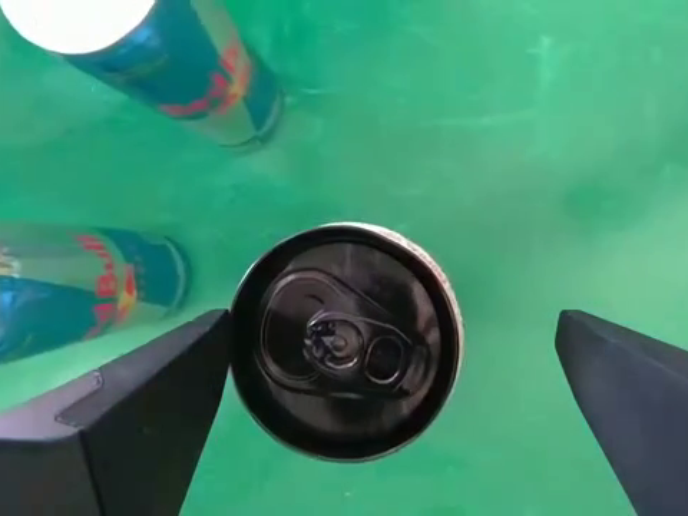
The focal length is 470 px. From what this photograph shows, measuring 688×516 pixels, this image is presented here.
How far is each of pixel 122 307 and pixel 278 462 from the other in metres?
0.129

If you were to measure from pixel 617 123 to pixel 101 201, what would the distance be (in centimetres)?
30.1

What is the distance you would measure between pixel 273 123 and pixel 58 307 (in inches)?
5.58

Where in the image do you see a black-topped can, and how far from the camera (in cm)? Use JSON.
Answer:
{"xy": [344, 340], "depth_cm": 10.4}

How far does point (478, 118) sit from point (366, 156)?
65 millimetres

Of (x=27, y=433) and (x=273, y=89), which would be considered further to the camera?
(x=273, y=89)

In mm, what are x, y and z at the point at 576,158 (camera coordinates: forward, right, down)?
(247, 126, -54)

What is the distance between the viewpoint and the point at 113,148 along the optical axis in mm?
287

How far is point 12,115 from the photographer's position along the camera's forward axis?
0.297m

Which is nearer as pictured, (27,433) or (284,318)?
(27,433)

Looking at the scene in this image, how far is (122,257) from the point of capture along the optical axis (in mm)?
216

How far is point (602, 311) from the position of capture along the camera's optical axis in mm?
246

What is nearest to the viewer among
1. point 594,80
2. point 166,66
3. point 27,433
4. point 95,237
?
point 27,433

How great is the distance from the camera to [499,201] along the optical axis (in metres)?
0.253

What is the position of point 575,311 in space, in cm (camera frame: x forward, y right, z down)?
(10.2, 5.2, 1.2)

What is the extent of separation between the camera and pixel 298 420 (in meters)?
0.108

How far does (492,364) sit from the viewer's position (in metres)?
0.255

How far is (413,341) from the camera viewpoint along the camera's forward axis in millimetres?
105
